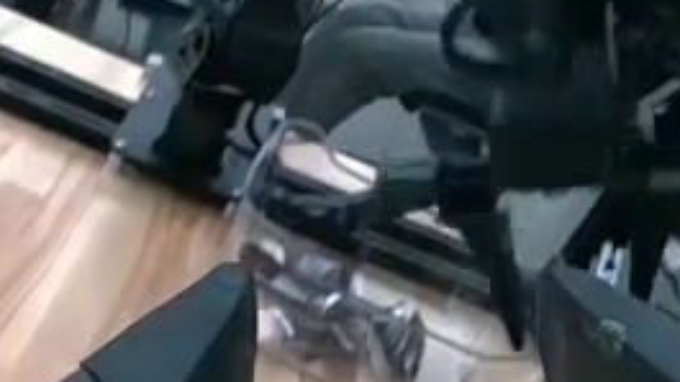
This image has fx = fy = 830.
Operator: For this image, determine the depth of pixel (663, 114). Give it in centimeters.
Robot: About 68.0 cm.
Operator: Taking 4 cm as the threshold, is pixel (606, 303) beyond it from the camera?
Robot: Yes.
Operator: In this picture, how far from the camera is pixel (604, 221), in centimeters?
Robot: About 73.2 cm.
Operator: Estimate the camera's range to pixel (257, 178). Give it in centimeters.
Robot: About 66.9 cm.
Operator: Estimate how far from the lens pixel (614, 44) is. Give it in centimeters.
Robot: About 37.4 cm.
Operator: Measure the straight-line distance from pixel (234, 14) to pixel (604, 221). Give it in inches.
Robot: About 14.4 in.
